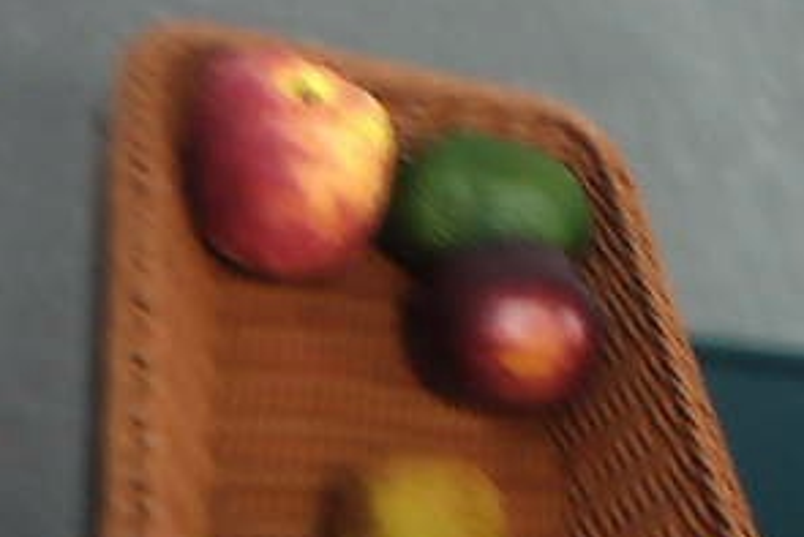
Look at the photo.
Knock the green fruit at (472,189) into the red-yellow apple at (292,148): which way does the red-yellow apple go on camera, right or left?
Left
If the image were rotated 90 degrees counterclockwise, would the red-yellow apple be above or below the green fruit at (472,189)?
Below
